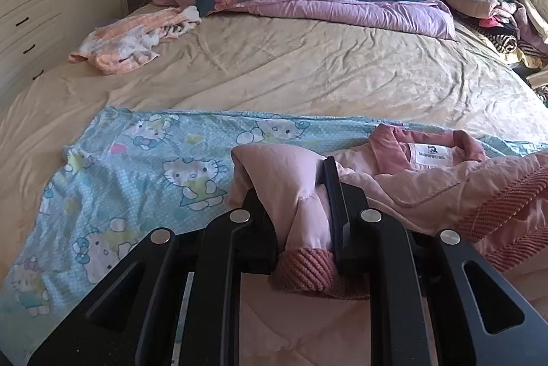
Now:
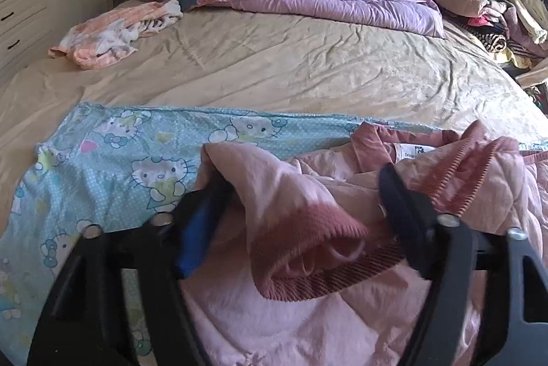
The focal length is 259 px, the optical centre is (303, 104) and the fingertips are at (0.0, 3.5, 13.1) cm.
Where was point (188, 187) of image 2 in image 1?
[219, 185]
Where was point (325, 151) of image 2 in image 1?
[346, 150]
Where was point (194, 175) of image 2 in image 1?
[226, 174]
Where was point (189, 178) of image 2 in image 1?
[220, 177]
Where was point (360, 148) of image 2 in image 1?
[377, 147]
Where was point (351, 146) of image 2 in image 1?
[369, 145]
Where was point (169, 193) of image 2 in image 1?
[201, 191]
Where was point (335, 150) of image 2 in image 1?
[354, 149]
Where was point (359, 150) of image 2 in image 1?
[377, 149]
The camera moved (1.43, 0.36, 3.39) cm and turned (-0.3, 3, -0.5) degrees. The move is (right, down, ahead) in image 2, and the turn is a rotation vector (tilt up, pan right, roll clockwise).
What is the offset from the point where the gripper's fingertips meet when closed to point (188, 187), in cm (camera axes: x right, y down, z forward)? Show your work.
Same point in image 1: (219, 185)
Lens distortion: too large to triangulate
Depth ≈ 32.2 cm
Right of the camera ≈ -16.1 cm
Down from the camera ≈ 11.5 cm
Offset = (right, down, depth) - fingertips = (-16.1, 11.5, 32.2) - (0.0, 3.5, 13.1) = (-16.1, 8.0, 19.1) cm
If I closed now, would that point be between the fingertips? no
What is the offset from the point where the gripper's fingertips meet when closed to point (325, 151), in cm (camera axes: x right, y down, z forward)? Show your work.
Same point in image 1: (346, 150)
Lens distortion: small
With the camera's turn undone = (346, 150) rotated by (0.3, -3, 0.5) degrees = (332, 149)
Disparity in x = 332 - 325 = 7 px, too small to triangulate
Depth ≈ 38.4 cm
Right of the camera = (x - centre x) * depth / focal length = (325 - 303) * 38.4 / 259 = 3.3 cm
Down from the camera = (y - centre y) * depth / focal length = (151 - 104) * 38.4 / 259 = 7.0 cm
Offset = (right, down, depth) - fingertips = (3.3, 7.0, 38.4) - (0.0, 3.5, 13.1) = (3.3, 3.5, 25.3) cm
If I closed now, would that point be between the fingertips? no
